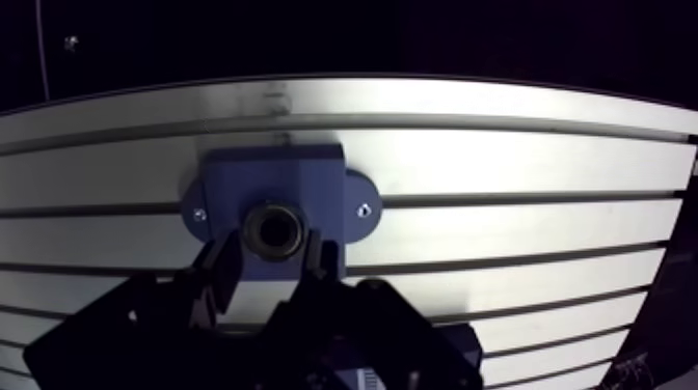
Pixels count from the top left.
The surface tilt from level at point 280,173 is 2°.
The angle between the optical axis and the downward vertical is 24°.
